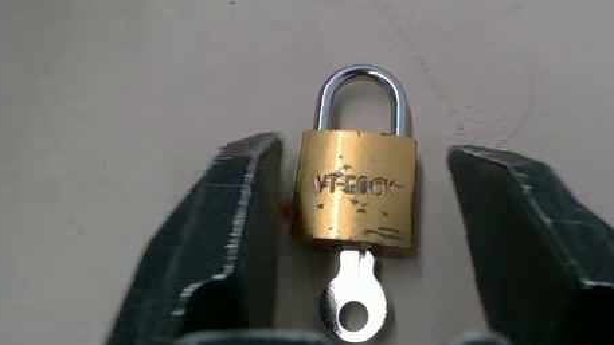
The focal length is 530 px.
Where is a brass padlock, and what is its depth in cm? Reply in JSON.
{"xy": [354, 207], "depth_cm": 9.9}
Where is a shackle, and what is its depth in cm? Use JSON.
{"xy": [356, 73], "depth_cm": 11.7}
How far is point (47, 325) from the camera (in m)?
0.103
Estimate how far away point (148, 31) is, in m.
0.125
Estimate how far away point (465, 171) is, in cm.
9.6
